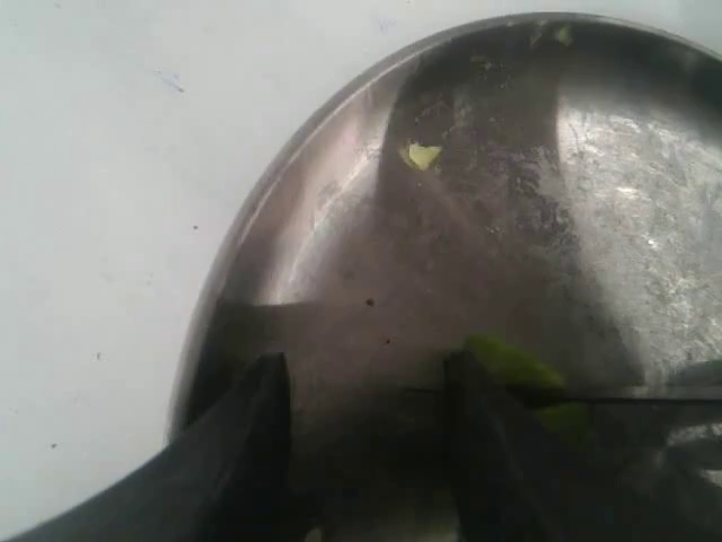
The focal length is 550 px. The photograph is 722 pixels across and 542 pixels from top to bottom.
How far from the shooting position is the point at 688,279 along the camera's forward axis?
145 millimetres

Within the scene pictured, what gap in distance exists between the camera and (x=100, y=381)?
0.371 ft

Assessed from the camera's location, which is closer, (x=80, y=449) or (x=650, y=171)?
(x=80, y=449)

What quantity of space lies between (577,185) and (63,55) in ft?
0.425

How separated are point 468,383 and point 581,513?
37mm

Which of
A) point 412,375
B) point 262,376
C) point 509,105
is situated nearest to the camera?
point 262,376

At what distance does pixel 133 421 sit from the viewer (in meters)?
0.113

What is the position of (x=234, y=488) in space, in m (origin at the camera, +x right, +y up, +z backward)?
(-0.017, -0.032, -0.075)

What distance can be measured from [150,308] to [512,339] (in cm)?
8.2

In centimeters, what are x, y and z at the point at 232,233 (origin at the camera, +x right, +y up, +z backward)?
(-2.8, 0.3, -12.4)

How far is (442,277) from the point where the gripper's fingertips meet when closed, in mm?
32

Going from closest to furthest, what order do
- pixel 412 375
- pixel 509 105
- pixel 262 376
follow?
pixel 262 376, pixel 412 375, pixel 509 105

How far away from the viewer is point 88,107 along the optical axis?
129 mm

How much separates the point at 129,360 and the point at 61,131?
0.054 m

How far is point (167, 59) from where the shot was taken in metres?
0.138

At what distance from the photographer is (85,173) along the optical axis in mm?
124

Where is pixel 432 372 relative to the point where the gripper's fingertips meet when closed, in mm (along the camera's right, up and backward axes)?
(15, 4, -5)

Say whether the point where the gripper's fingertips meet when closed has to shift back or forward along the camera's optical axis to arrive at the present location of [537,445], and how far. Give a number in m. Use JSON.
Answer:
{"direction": "back", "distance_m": 0.039}

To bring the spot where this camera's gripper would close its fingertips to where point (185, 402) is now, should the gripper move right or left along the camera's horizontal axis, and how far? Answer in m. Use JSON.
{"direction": "left", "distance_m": 0.036}

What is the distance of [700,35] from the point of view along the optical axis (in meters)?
0.180

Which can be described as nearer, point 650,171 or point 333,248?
point 333,248

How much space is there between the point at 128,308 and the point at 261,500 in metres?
0.050

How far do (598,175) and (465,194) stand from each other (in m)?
0.039

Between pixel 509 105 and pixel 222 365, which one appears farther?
pixel 509 105

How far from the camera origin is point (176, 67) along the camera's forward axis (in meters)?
0.138

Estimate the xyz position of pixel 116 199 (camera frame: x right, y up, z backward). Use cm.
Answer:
(-5.4, 1.0, -12.4)

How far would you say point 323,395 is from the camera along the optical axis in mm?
118
